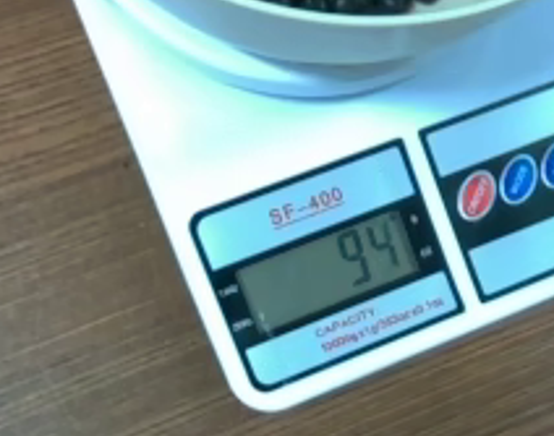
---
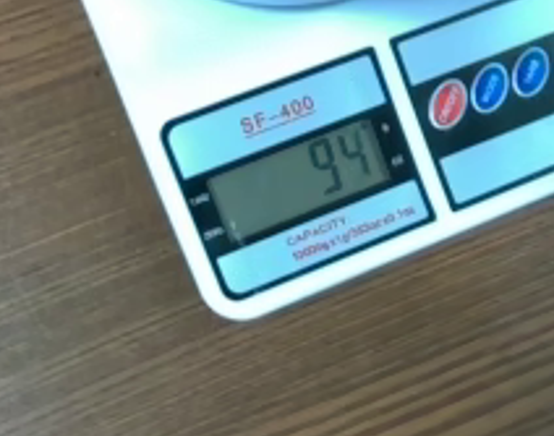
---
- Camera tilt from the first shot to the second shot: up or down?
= down
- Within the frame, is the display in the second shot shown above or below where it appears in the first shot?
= above
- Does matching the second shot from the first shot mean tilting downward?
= yes
